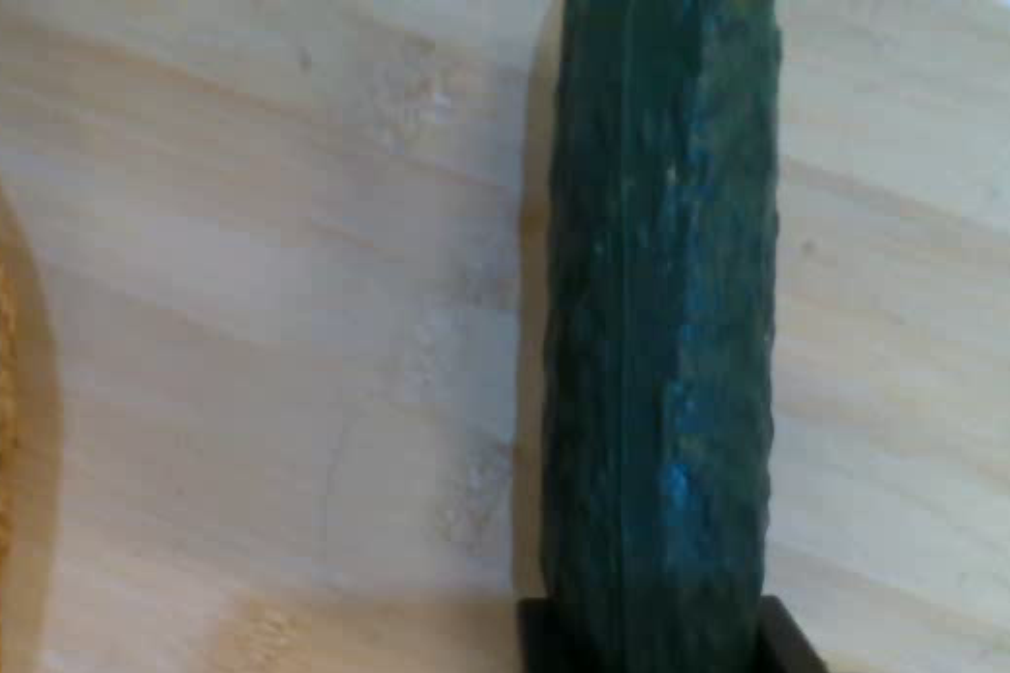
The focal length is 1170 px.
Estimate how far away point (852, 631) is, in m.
0.218
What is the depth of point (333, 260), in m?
0.241
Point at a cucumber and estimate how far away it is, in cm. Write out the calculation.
Position in the image: (664, 223)
Edges: (544, 418), (770, 424)
Size in the image = √((770 − 544)² + (424 − 418)²) = 226 px
True size ≈ 3.2 cm
Depth = focal length × true size ÷ size in the image = 1170 × 3.2 ÷ 226 = 16.6 cm
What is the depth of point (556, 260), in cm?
17.3
